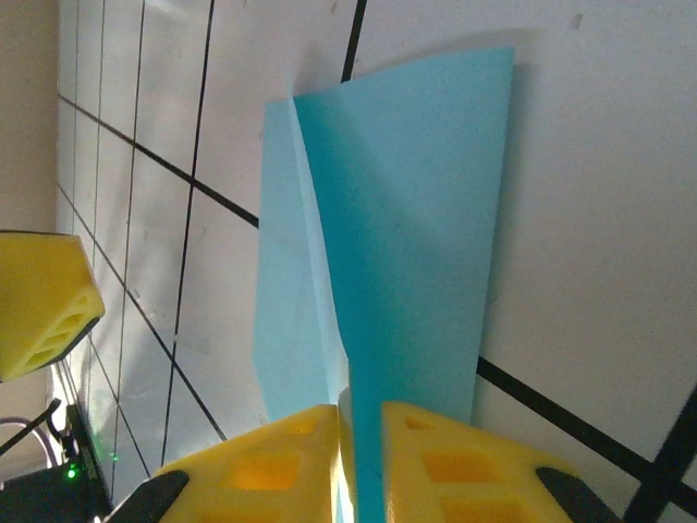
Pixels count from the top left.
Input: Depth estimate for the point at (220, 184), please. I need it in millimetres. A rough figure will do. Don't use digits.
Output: One hundred eighty-two millimetres
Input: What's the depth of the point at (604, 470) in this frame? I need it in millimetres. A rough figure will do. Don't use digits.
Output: Seventy-five millimetres
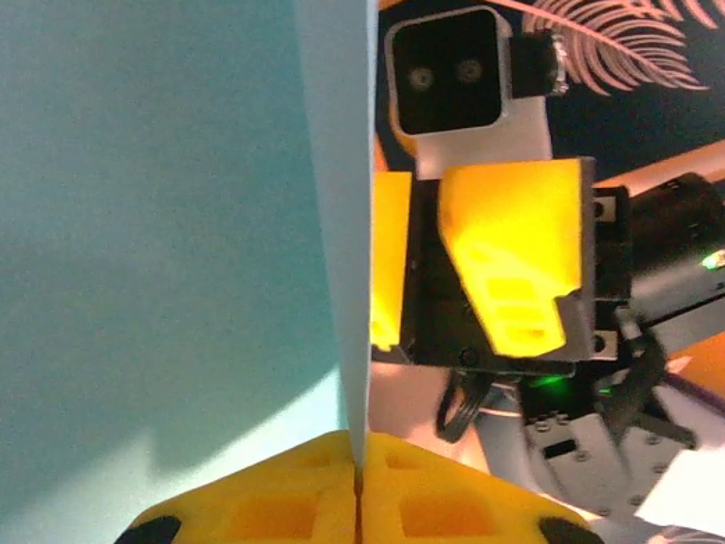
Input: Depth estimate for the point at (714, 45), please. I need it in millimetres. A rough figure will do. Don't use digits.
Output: Six hundred twenty-one millimetres
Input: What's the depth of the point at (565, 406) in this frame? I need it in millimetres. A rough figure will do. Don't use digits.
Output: Two hundred fifty-five millimetres
